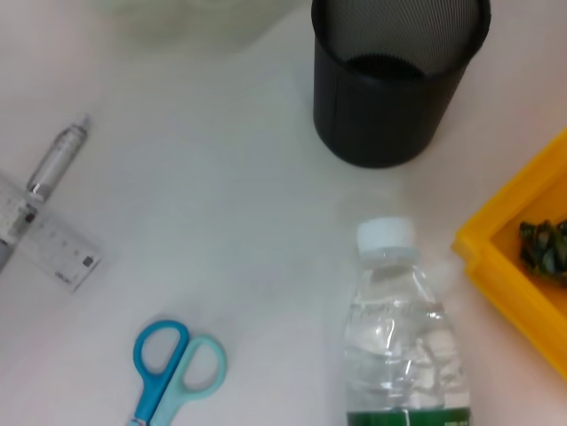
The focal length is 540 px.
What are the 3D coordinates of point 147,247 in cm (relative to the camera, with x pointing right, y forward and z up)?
(-8.1, 32.4, -2.1)

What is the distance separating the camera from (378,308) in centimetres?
27.5

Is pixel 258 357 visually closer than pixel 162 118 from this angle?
Yes

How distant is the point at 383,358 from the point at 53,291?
0.633 ft

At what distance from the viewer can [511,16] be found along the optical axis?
0.365 meters

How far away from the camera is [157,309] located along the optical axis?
0.312 metres

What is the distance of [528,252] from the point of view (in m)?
0.303

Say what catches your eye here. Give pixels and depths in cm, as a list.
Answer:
- bottle (399, 347): 26.1 cm

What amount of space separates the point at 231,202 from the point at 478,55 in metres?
0.190

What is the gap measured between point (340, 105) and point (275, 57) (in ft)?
0.338

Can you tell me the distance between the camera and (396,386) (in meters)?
0.254

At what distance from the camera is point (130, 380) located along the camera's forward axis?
30.0 centimetres

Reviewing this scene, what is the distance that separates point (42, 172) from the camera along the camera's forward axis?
33.4 centimetres

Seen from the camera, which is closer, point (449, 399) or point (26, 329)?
point (449, 399)

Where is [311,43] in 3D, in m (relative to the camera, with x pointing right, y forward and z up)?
(0.019, 0.366, 0.115)

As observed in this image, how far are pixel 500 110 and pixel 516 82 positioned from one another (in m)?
0.024

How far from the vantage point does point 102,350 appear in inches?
12.03
